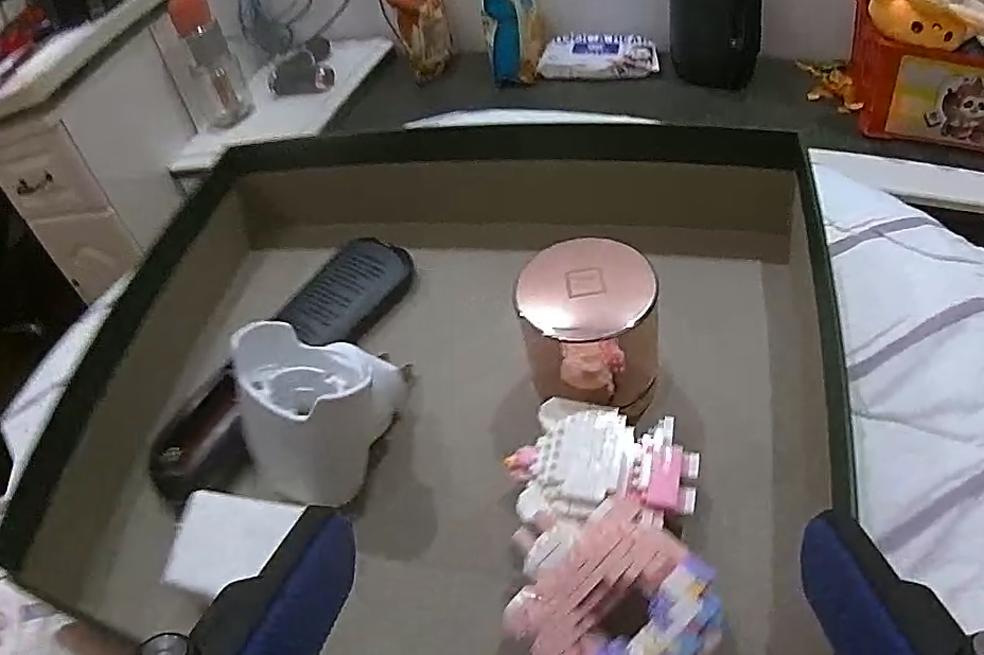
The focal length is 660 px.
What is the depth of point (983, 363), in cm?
22.9
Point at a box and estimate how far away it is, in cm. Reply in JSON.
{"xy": [918, 94], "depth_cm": 77.7}
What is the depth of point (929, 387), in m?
0.225
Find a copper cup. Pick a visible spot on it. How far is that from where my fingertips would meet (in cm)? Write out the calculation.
Where the fingertips would meet: at (579, 525), depth ≈ 12.9 cm
Copper cup: at (583, 295), depth ≈ 20.3 cm
Forward = object depth - fingertip depth = 20.3 - 12.9 = 7.4 cm
Right of the fingertips ≈ 0.2 cm
Down from the fingertips ≈ -5.2 cm
Straight-line distance = sqrt(forward^2 + right^2 + down^2) = sqrt(7.4^2 + 0.2^2 + (-5.2)^2) = 9.0 cm
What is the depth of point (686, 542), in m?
0.201
